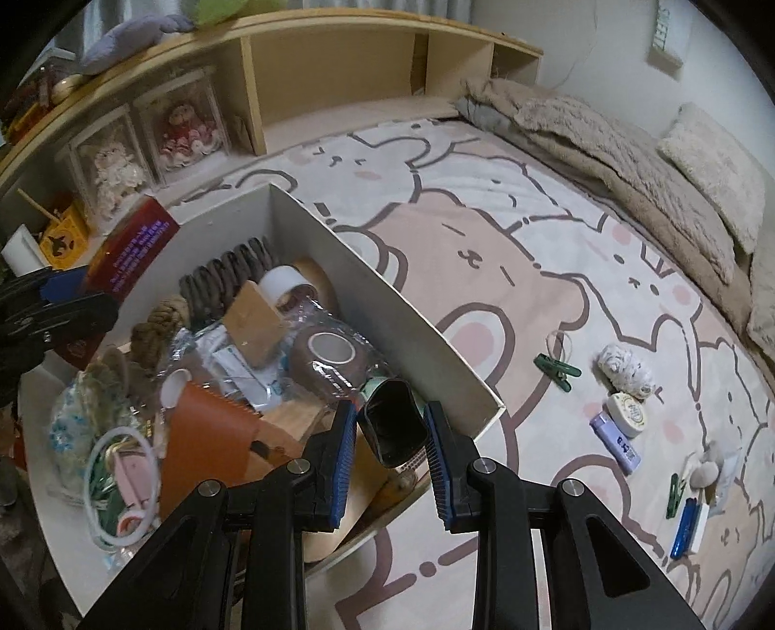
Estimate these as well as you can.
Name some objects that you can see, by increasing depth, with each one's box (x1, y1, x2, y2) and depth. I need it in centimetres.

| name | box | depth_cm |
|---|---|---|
| brown leather case | [160, 382, 303, 519] | 12.4 |
| white storage box | [19, 185, 503, 614] | 18.6 |
| white tape roll | [258, 266, 318, 313] | 20.6 |
| purple tube | [589, 412, 641, 474] | 22.0 |
| white string bundle | [597, 344, 656, 400] | 24.7 |
| green clothespin | [534, 354, 582, 393] | 27.4 |

